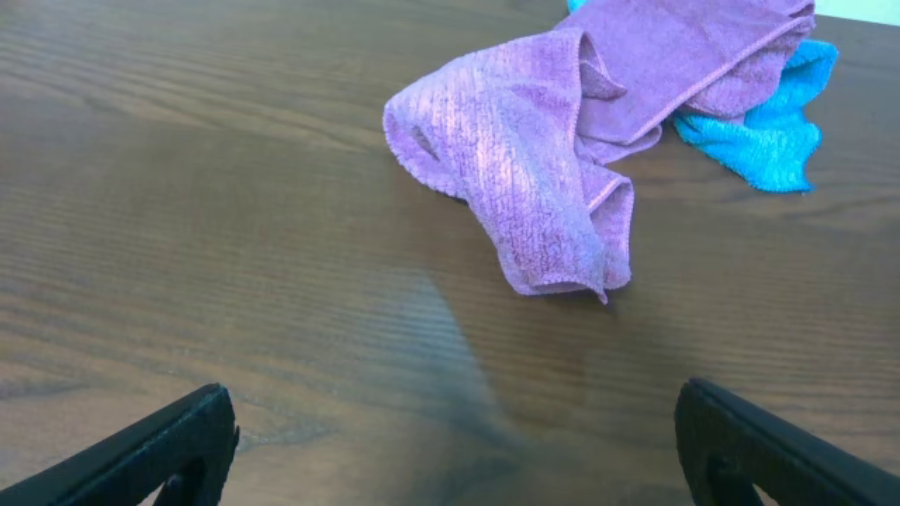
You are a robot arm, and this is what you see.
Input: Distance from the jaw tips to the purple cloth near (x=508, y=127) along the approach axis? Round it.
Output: 19 centimetres.
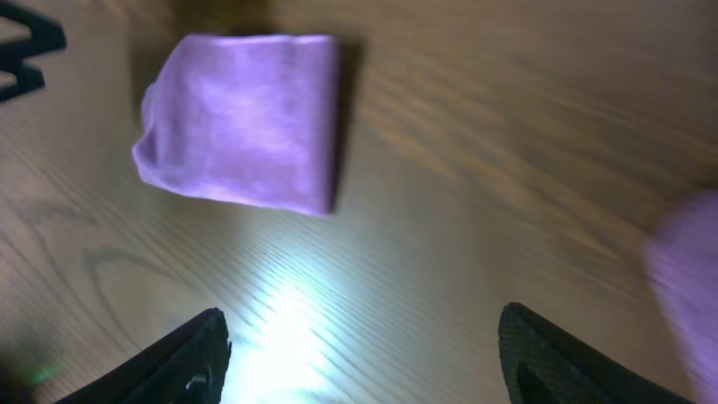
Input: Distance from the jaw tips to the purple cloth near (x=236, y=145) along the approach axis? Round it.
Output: 19 centimetres.
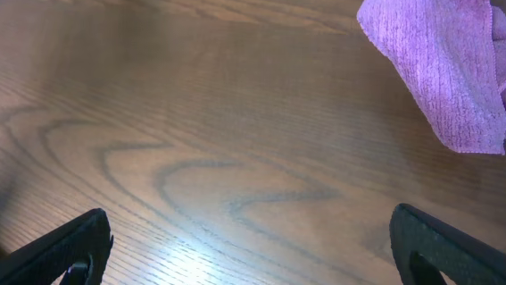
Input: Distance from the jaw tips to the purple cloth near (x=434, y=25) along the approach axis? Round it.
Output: 19 centimetres.
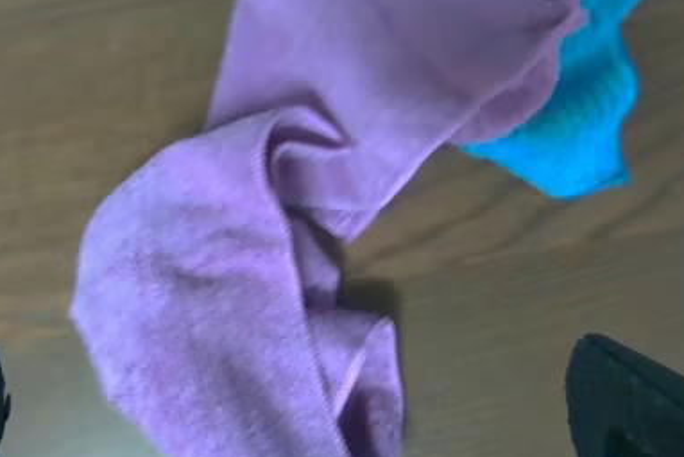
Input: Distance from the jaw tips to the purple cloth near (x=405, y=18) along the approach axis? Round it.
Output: 20 centimetres.
